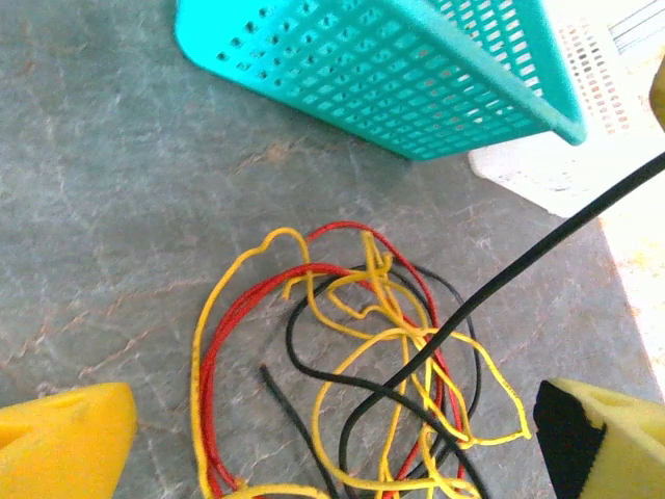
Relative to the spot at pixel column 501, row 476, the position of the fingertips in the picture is higher.
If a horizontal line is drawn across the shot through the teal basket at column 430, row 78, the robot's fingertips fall below it.
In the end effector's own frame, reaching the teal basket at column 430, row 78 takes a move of 4.7 cm to the right, 6.1 cm up and 14.7 cm forward.
